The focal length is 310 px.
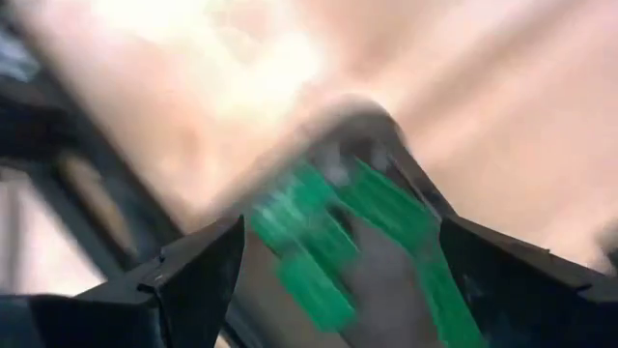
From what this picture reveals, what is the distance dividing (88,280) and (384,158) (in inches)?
11.23

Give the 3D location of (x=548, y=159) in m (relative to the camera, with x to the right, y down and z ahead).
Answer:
(0.174, -0.012, 0.227)

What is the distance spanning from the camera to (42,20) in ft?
0.868

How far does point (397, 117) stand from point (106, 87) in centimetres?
24.3

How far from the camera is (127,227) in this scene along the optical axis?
9.75 inches

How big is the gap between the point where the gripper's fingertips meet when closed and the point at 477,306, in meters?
0.046

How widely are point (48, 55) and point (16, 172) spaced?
0.107 m

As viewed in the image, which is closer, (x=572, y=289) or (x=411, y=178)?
(x=572, y=289)

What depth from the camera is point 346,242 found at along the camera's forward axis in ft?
0.780

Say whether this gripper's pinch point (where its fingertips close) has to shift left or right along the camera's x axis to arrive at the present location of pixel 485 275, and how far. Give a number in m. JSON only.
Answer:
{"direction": "right", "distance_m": 0.036}

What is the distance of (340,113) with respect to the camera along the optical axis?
0.795 ft

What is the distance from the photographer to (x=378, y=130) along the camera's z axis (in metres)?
0.240

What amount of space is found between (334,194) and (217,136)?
10.7 centimetres

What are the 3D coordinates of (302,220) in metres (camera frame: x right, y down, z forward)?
(-0.007, 0.034, 0.240)

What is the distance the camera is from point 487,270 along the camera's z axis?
0.082 metres

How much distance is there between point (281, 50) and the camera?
9.56 inches

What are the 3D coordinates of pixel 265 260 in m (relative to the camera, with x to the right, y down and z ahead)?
(-0.039, 0.070, 0.263)

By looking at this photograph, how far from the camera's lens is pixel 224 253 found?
0.301ft

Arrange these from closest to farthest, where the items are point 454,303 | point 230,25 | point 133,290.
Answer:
1. point 133,290
2. point 454,303
3. point 230,25

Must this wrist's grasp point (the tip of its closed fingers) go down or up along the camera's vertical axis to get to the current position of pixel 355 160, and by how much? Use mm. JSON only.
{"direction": "up", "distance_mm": 31}

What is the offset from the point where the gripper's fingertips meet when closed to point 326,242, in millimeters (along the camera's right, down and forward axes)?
(2, 31, 129)

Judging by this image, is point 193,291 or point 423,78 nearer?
point 193,291

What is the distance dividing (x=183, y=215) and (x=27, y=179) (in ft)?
0.480

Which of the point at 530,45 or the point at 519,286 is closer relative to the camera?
the point at 519,286

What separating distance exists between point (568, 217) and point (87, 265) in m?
0.400

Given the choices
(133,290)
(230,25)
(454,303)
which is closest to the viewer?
(133,290)

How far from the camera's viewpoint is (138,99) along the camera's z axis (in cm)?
26.2
